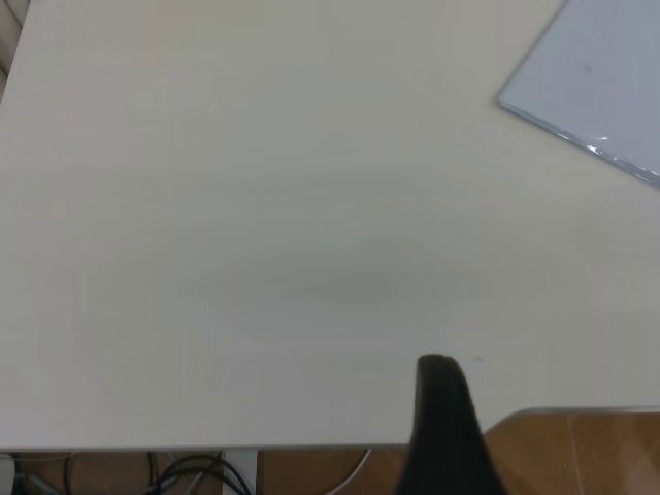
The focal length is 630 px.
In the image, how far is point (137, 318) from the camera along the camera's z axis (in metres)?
0.482

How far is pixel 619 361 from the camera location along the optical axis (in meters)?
0.468

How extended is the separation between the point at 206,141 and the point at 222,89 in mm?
58

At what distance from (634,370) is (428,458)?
43.1 cm

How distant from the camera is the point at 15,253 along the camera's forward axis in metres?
0.505

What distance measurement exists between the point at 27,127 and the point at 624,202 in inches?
20.11

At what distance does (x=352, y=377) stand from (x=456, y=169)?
7.91 inches

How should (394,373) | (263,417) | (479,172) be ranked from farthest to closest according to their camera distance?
(479,172)
(263,417)
(394,373)

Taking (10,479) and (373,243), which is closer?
(373,243)

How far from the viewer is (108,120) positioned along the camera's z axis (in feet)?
1.832

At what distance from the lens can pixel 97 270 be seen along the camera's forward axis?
1.634ft

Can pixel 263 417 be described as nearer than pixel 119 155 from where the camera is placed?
Yes

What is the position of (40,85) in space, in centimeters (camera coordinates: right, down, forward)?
(-26.7, -15.4, 57.5)

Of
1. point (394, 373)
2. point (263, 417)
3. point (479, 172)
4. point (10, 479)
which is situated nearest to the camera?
point (394, 373)

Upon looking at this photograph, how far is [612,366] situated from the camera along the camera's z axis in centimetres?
46.6

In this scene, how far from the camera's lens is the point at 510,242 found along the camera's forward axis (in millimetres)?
509

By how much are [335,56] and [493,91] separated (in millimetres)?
148

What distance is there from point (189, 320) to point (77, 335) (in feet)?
0.269

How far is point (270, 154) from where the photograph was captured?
54.4 centimetres

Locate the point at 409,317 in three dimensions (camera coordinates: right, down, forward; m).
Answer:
(0.056, 0.047, 0.482)

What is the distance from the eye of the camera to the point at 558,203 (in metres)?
0.523

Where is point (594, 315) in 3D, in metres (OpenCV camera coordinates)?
(0.195, 0.046, 0.483)

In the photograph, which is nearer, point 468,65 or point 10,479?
point 468,65
